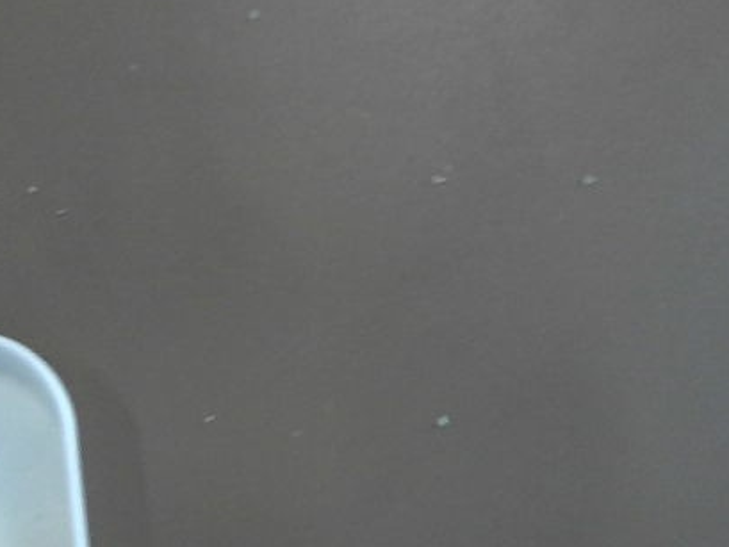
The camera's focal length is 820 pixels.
The surface at column 31, row 4 is at a depth of 0.284 m.
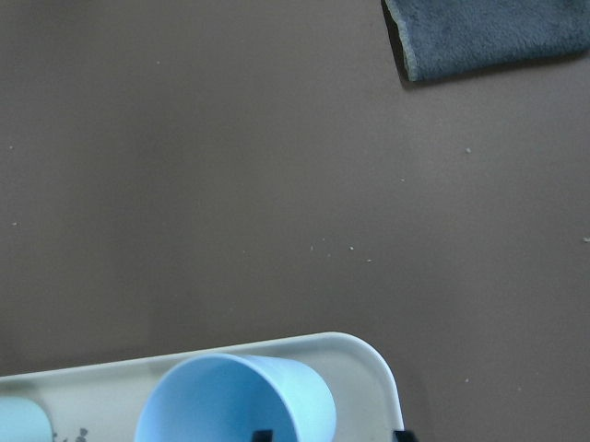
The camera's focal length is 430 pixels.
The surface at column 477, row 319 is at a depth of 0.245 m.
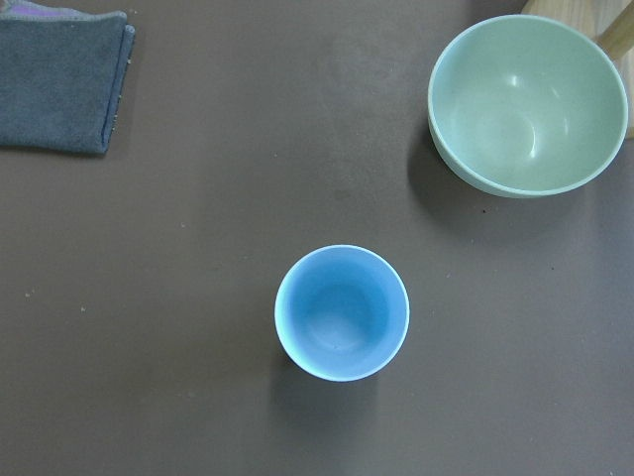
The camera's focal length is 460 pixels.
The surface at column 176, row 61 is at a depth of 0.393 m.
